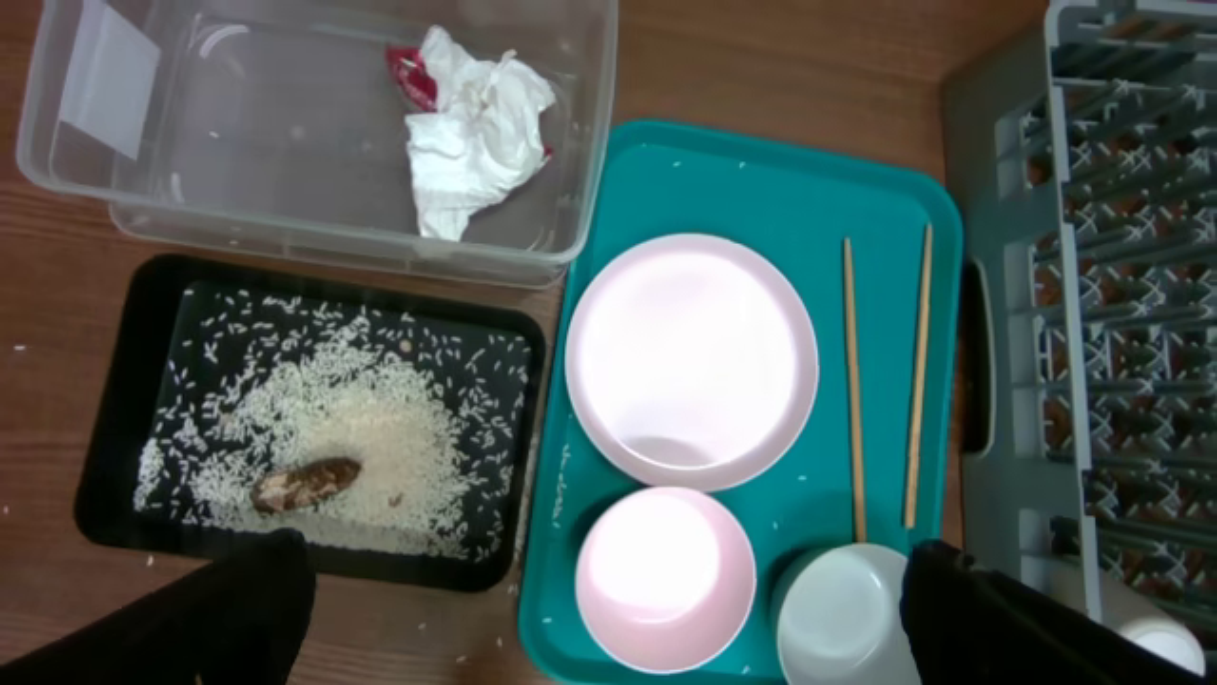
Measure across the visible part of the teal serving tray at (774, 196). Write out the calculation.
Real span ≈ 30.6 cm
Opposite edges: (549, 393), (945, 441)
Span in pixels = √((945 - 549)² + (441 - 393)²) = 399 px
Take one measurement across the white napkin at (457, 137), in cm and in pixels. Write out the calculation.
Real span ≈ 9.4 cm
Opposite edges: (407, 126), (546, 157)
Span in pixels = √((546 - 407)² + (157 - 126)²) = 142 px
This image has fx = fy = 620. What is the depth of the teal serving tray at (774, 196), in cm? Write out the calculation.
Distance = focal length · real span / span in pixels = 620 · 30.6 / 399 = 47.5 cm
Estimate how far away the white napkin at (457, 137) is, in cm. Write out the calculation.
Distance = focal length · real span / span in pixels = 620 · 9.4 / 142 = 41.0 cm
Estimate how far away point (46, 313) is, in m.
0.41
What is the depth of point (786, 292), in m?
0.46
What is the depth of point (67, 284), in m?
0.42
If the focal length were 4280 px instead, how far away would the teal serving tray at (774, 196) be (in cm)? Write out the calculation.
Distance = focal length · real span / span in pixels = 4280 · 30.6 / 399 = 328.2 cm
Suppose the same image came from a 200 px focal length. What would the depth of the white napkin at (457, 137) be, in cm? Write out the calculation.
Distance = focal length · real span / span in pixels = 200 · 9.4 / 142 = 13.2 cm
